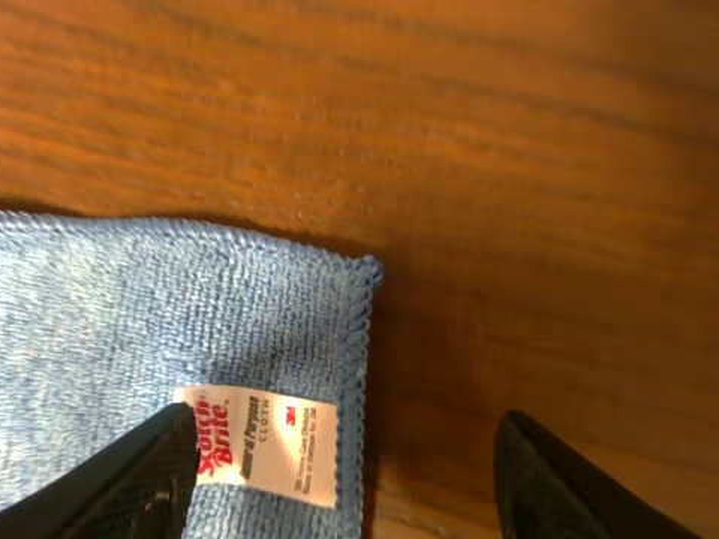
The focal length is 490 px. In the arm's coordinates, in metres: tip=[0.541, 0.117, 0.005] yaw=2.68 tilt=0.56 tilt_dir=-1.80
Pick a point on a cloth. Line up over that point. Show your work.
Cloth: pixel (51, 316)
Going straight down, the gripper lands at: (349, 435)
Offset right in the image ≈ -0.074 m
Offset up in the image ≈ 0.025 m
Image right, in the arm's axes = (cos(yaw), sin(yaw)) = (cos(2.68), sin(2.68)) = (-0.895, 0.445)
Image up, in the arm's axes = (-sin(yaw), cos(yaw)) = (-0.445, -0.895)
Move = offset right * image right + offset up * image up = -0.074 * (-0.895, 0.445) + 0.025 * (-0.445, -0.895) = (0.055, -0.055) m
Target = tip + move = (0.541, 0.117) + (0.055, -0.055) = (0.596, 0.062) m
Distance to move = sqrt(0.055^2 + (-0.055)^2) = 0.078 m
Lined up before the move (within 0.02 m)? 0.078 >= 0.02, so no
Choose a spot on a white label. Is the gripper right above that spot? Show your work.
White label: pixel (264, 431)
Going straight down, the gripper lands at: (349, 435)
Offset right in the image ≈ -0.018 m
Offset up in the image ≈ 0.001 m
Image right, in the arm's axes = (cos(yaw), sin(yaw)) = (cos(2.68), sin(2.68)) = (-0.895, 0.445)
Image up, in the arm's axes = (-sin(yaw), cos(yaw)) = (-0.445, -0.895)
Move = offset right * image right + offset up * image up = -0.018 * (-0.895, 0.445) + 0.001 * (-0.445, -0.895) = (0.016, -0.009) m
Target = tip + move = (0.541, 0.117) + (0.016, -0.009) = (0.557, 0.108) m
Distance to move = sqrt(0.016^2 + (-0.009)^2) = 0.018 m
Lined up (within 0.02 m)? 0.018 < 0.02, so yes
